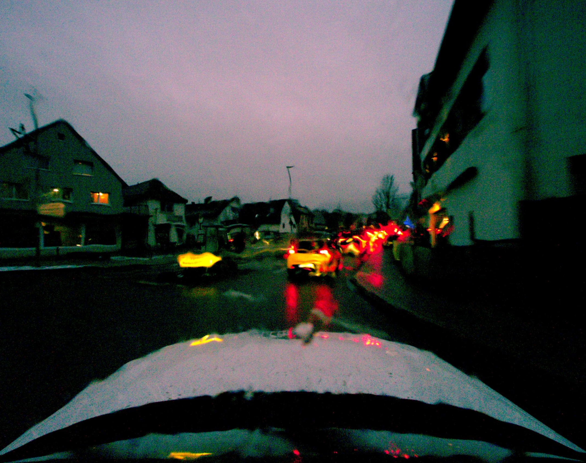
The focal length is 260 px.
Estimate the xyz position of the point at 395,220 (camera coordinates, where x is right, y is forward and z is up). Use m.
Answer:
(9.56, 25.28, 0.95)

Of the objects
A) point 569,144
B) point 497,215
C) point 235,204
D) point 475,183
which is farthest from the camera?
point 235,204

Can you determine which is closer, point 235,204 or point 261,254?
point 261,254

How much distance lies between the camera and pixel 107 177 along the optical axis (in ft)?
86.6

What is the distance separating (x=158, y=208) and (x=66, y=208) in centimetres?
1898

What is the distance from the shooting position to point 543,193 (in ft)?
19.5

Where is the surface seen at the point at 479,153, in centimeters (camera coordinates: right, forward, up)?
(547, 807, 225)

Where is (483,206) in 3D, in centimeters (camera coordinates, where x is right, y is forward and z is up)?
(549, 791, 71)

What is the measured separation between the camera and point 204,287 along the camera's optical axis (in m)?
7.91

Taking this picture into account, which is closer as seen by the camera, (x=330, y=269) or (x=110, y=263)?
(x=330, y=269)

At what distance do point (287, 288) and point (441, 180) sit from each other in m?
9.69

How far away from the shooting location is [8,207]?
66.6 feet

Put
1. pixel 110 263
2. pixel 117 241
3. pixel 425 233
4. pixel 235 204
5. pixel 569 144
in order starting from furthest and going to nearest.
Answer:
pixel 235 204 → pixel 117 241 → pixel 425 233 → pixel 110 263 → pixel 569 144

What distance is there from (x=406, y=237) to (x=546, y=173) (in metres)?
7.22

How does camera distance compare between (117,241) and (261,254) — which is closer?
(261,254)

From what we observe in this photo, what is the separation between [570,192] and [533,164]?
2.89 ft

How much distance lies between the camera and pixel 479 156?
8.02m

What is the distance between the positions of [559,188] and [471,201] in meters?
3.15

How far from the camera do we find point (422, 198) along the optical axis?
1984cm

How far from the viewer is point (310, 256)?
9746mm

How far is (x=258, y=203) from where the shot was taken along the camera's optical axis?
64882mm

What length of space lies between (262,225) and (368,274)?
50.8 m

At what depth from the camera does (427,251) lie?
683cm
